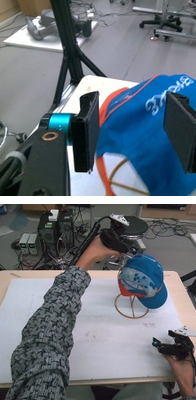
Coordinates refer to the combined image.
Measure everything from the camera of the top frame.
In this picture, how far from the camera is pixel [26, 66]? 173 cm.
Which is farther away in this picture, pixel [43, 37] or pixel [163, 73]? Pixel [43, 37].
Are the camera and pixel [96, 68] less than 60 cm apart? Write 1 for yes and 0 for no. 0
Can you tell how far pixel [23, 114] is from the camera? 132 cm.
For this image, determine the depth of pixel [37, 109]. 134 cm.
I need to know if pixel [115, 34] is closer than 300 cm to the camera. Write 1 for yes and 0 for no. 1
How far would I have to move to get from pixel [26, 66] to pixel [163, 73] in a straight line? 125 cm.
